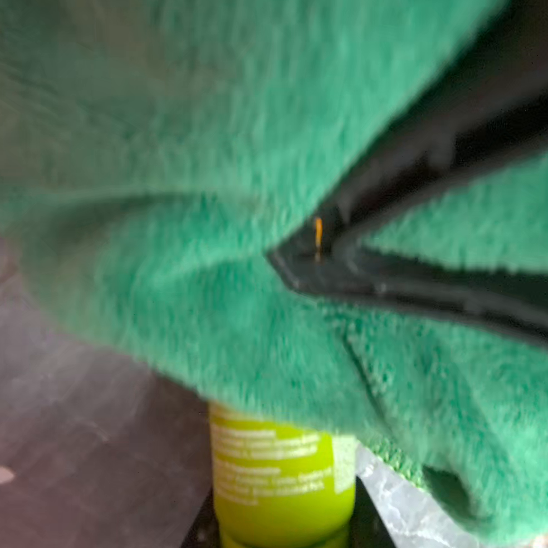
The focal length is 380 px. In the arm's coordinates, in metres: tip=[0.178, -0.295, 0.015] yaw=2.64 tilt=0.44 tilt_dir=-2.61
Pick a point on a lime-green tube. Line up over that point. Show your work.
Lime-green tube: pixel (284, 471)
Spot straight below the gripper: (286, 496)
Offset right in the picture ~ -0.006 m
Offset up in the picture ~ 0.019 m
Picture right, in the arm's axes = (cos(yaw), sin(yaw)) = (cos(2.64), sin(2.64)) = (-0.877, 0.481)
Picture up, in the arm's axes = (-sin(yaw), cos(yaw)) = (-0.481, -0.877)
Move = offset right * picture right + offset up * picture up = -0.006 * (-0.877, 0.481) + 0.019 * (-0.481, -0.877) = (-0.004, -0.020) m
Target = tip + move = (0.178, -0.295) + (-0.004, -0.020) = (0.174, -0.315) m
Length of the move = sqrt((-0.004)**2 + (-0.020)**2) = 0.02040 m
Already lined up (within 0.02 m)? 0.02040 >= 0.02, so no
